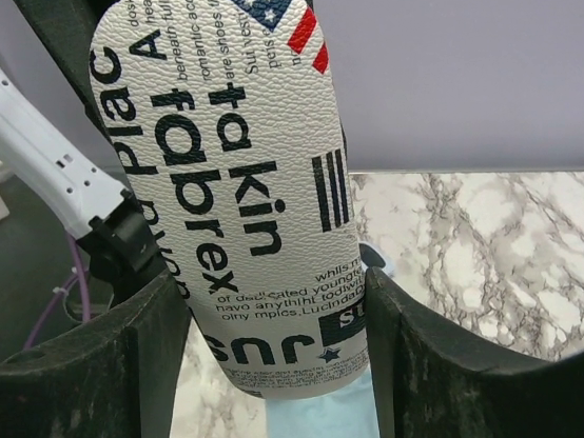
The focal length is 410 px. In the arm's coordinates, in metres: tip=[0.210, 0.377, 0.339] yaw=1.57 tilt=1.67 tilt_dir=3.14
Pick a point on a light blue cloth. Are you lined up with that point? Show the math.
Light blue cloth: at (327, 433)
Spot straight below the gripper: (282, 277)
Offset right in the image ≈ 0.029 m
Offset up in the image ≈ 0.056 m (as if seen from straight overhead; perspective puts the point's pixel below the landing spot)
Image right, in the arm's axes = (cos(yaw), sin(yaw)) = (cos(1.57), sin(1.57)) = (0.001, 1.000)
Image up, in the arm's axes = (-sin(yaw), cos(yaw)) = (-1.000, 0.001)
Move = offset right × image right + offset up × image up = 0.029 × (0.001, 1.000) + 0.056 × (-1.000, 0.001) = (-0.056, 0.029) m
Target = tip + move = (0.210, 0.377) + (-0.056, 0.029) = (0.154, 0.406) m
Distance to move = √((-0.056)² + 0.029²) = 0.063 m
Lined up (within 0.02 m)? 0.063 ≥ 0.02, so no
